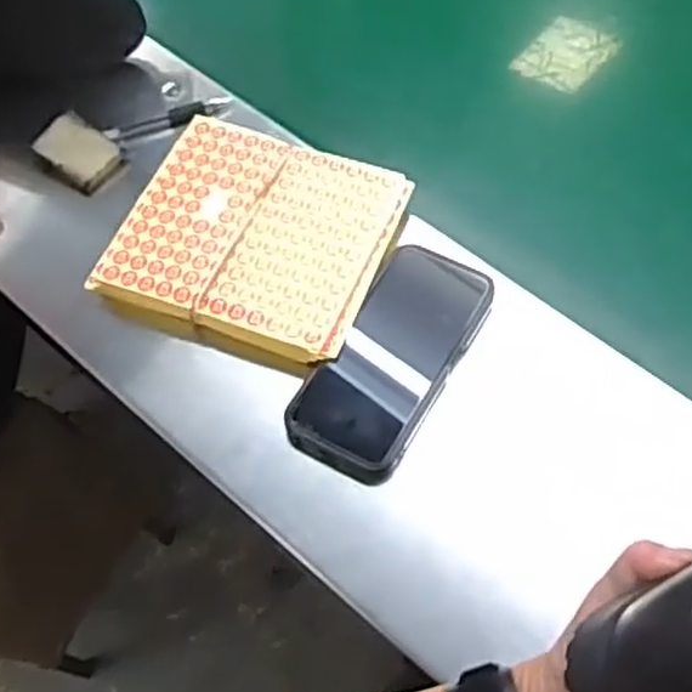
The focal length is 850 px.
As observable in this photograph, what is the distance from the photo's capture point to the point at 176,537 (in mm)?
1307

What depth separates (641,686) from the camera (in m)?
0.31

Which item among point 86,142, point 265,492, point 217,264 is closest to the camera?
point 265,492

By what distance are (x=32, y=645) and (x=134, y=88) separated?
66.3cm

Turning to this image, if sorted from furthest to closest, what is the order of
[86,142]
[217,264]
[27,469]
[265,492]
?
[27,469] → [86,142] → [217,264] → [265,492]

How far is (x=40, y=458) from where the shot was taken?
36.33 inches

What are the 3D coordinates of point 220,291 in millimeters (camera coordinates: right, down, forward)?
(-86, -36, 591)

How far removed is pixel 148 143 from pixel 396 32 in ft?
3.80

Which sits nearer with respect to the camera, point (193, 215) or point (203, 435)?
point (203, 435)

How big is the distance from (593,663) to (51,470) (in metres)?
0.74

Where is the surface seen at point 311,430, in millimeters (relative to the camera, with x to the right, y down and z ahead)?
(-22, 55, 548)

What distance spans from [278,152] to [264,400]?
0.636ft

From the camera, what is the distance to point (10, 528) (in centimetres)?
91.9

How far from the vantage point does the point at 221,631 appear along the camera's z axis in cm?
124.0

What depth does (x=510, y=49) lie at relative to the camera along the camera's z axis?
166.9 centimetres

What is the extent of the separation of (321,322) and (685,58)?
0.96 metres

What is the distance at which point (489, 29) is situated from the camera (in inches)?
65.34

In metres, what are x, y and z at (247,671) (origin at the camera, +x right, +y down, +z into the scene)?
(-0.140, 0.465, 1.202)

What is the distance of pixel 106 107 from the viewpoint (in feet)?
2.35

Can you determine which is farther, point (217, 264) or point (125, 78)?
point (125, 78)

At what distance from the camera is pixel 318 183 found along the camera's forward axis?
2.061 feet

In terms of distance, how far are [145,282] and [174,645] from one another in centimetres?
80.9

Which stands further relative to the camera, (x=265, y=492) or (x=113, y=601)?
(x=113, y=601)
